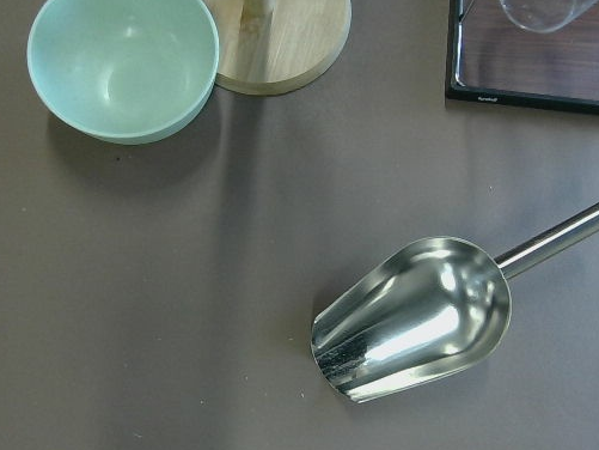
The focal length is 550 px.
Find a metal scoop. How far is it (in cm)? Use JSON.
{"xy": [427, 314], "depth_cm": 41.0}
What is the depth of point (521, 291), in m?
0.443
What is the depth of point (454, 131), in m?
0.461
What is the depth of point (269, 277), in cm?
43.3
